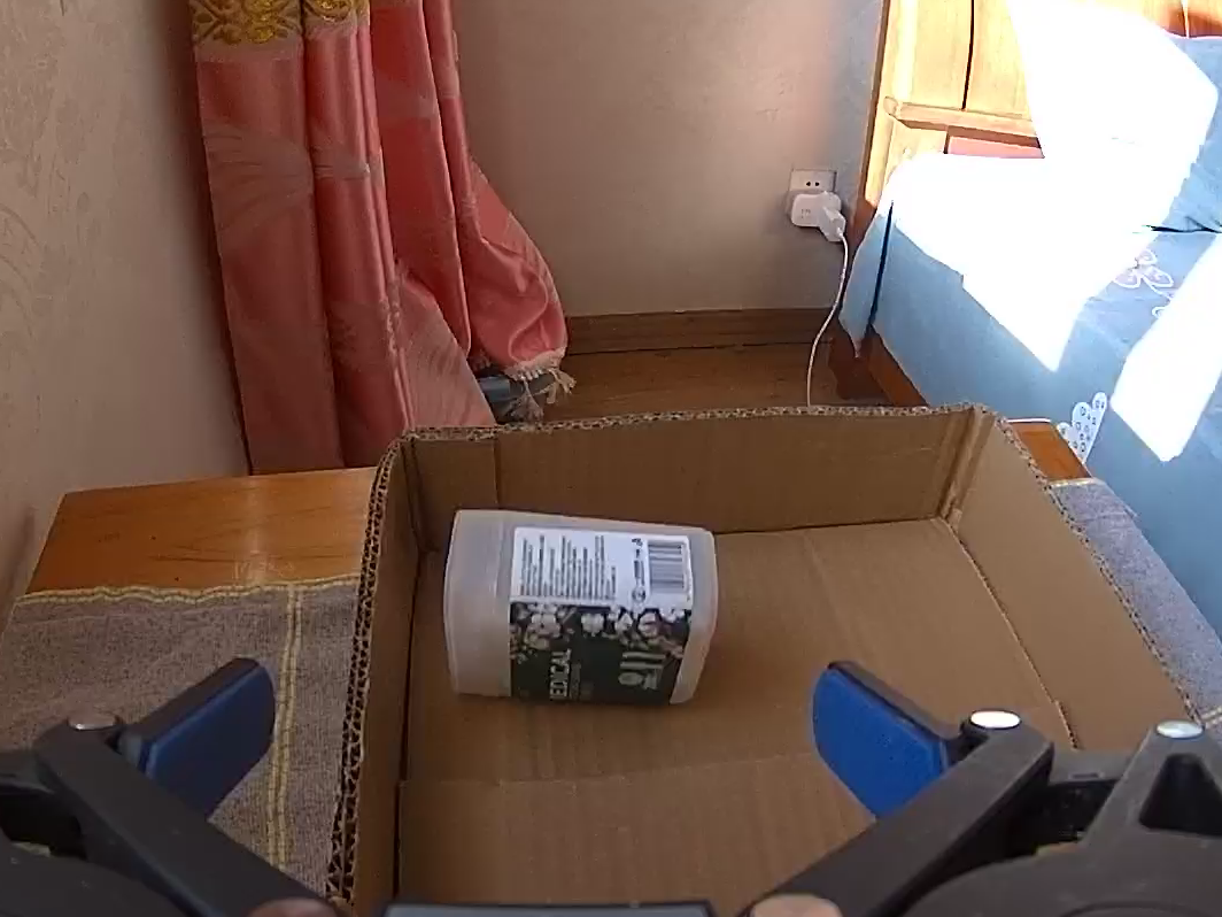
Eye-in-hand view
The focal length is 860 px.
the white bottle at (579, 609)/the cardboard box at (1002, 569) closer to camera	white bottle
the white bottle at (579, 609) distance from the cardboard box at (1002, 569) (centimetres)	19.5
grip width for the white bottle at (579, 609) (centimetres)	8.4
